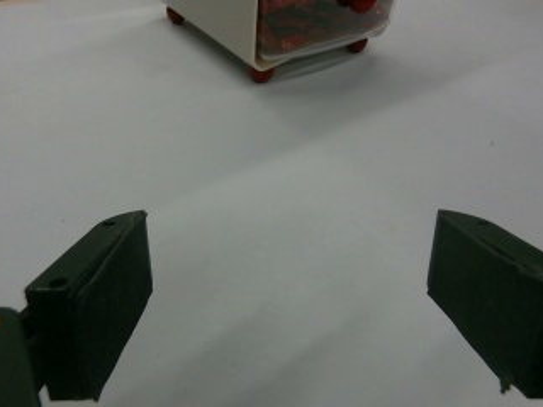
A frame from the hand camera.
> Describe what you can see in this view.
A mostly bare, pale surface fills the view, with my two dark gripper fingers open at the left and right. At the top, partly cut off, is a white box-like object with small red feet and a clear front with red contents visible behind it. Soft shadows fall across the surface.
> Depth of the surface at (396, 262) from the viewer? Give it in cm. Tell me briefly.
16 cm or so.
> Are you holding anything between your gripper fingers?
No, there is nothing between my gripper fingers.
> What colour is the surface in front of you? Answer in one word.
White
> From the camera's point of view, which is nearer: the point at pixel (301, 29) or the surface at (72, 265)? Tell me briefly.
The surface at (72, 265).
